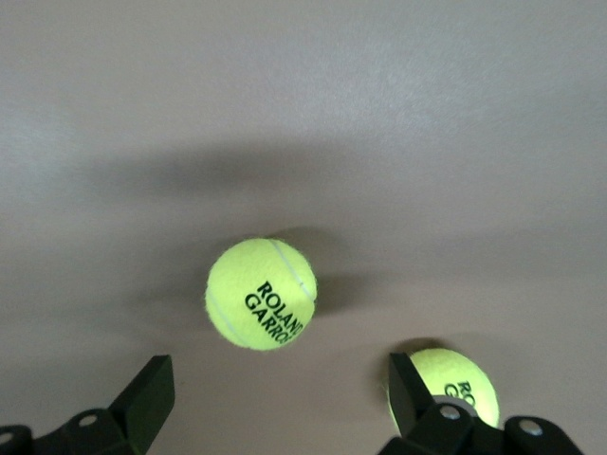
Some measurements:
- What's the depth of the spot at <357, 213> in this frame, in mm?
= 250
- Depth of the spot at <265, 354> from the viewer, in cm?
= 27.9
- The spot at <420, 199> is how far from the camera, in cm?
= 24.7
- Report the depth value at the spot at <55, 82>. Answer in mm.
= 232
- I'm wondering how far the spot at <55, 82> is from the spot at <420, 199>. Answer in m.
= 0.248
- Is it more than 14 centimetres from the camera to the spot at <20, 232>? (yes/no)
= yes
